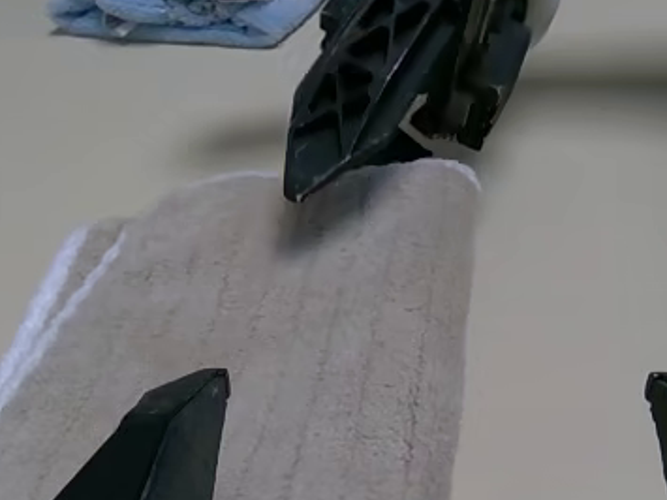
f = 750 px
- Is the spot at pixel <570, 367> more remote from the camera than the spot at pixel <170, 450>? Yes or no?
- yes
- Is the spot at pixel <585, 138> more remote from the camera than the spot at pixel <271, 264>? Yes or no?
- yes
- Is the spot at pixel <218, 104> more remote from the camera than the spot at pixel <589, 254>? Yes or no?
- yes
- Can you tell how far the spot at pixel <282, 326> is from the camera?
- about 25.2 cm
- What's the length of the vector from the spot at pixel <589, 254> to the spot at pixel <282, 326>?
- about 11.8 cm
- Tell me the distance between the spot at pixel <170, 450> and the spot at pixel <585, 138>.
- about 29.4 cm
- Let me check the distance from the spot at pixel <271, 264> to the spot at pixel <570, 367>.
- about 11.3 cm
